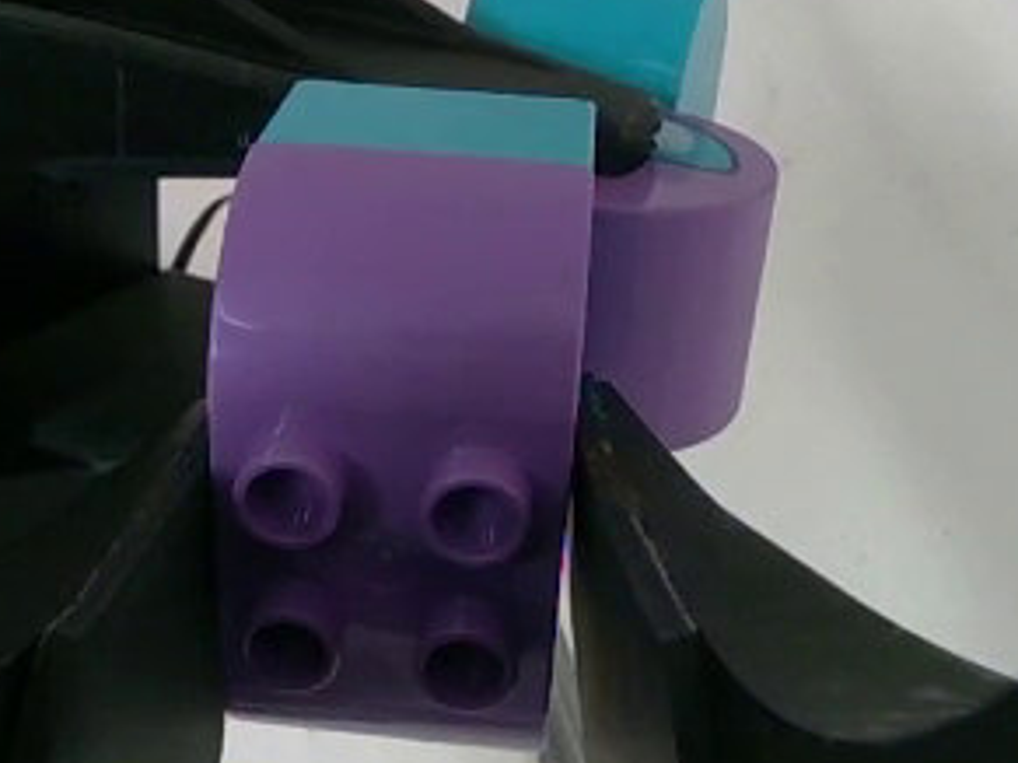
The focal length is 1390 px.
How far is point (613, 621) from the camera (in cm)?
9.5
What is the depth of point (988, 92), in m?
0.383
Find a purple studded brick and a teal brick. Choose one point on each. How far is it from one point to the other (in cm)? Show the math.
Purple studded brick: pixel (397, 386), depth ≈ 11.8 cm
Teal brick: pixel (432, 124), depth ≈ 13.2 cm
Offset across the image ≈ 2.4 cm
Depth offset = 13.2 - 11.8 = 1.4 cm
Total distance = sqrt(offset across the image^2 + depth offset^2) = sqrt(2.4^2 + 1.4^2) = 2.8 cm
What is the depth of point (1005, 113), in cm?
37.7
